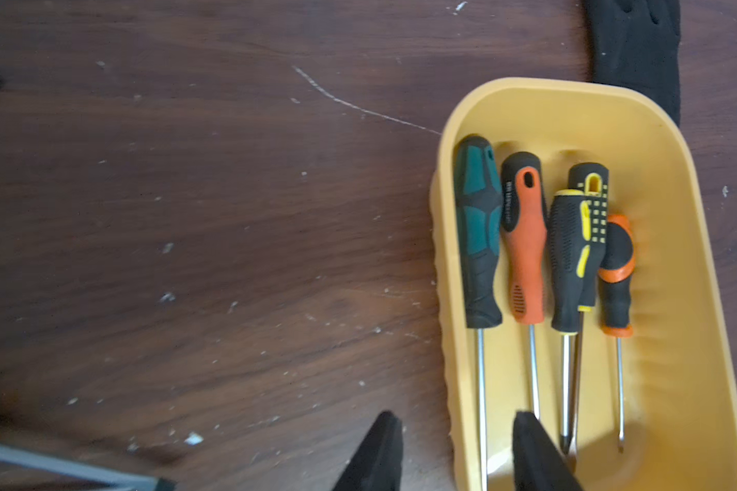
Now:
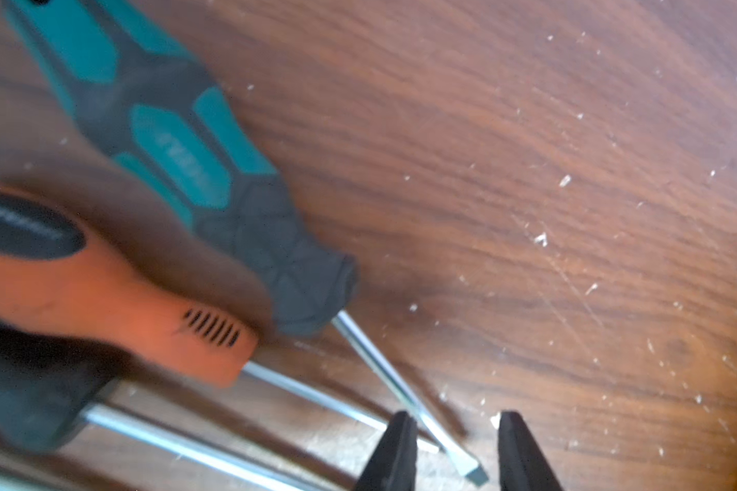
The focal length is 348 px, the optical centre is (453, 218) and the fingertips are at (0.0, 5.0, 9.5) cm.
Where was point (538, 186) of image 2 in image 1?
[145, 263]
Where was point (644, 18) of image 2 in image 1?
[182, 105]
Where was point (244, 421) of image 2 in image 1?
out of view
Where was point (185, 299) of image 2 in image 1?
out of view
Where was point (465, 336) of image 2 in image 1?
[132, 397]
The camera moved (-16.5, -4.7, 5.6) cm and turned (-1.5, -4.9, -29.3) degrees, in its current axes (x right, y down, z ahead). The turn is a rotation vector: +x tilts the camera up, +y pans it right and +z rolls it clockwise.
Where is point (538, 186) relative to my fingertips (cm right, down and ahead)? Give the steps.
In image 1: (145, 263)
Lens distortion: small
With the camera's turn undone = (145, 263) rotated by (1.5, 4.9, 29.3) degrees = (211, 112)
Parallax in x = 211 − 538 = -327 px
Pixels from centre = 211 − 453 = -242 px
Depth = (focal length × move right − pixels from centre × move ahead) / parallax = (348 × (-16.5) − (-242) × 5.6) / (-327) = (-5742 − (-1355.2)) / (-327) = -4386.8 / (-327) = 13.4 cm
Right of the camera = (x − centre x) × depth / focal length = (538 − 453) × 13.4 / 348 = 3.3 cm
Down from the camera = (y − centre y) × depth / focal length = (186 − 218) × 13.4 / 348 = -1.2 cm
From the fingertips = (right, down, depth) − fingertips = (3.3, -1.2, 13.4) − (0.0, 5.0, 9.5) = (3.3, -6.2, 3.9) cm
Would the fingertips close on that exact spot? no
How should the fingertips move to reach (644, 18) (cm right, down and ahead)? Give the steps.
In image 1: (182, 105)
Lens distortion: small
With the camera's turn undone = (182, 105) rotated by (1.5, 4.9, 29.3) degrees = (309, -6)
Parallax in x = 309 − 644 = -335 px
Pixels from centre = 309 − 453 = -144 px
Depth = (focal length × move right − pixels from centre × move ahead) / parallax = (348 × (-16.5) − (-144) × 5.6) / (-335) = (-5742 − (-806.4)) / (-335) = -4935.6 / (-335) = 14.7 cm
Right of the camera ≈ 8.1 cm
Down from the camera ≈ -7.9 cm
From the fingertips = (right, down, depth) − fingertips = (8.1, -7.9, 14.7) − (0.0, 5.0, 9.5) = (8.1, -12.9, 5.2) cm
Would the fingertips close on that exact spot? no
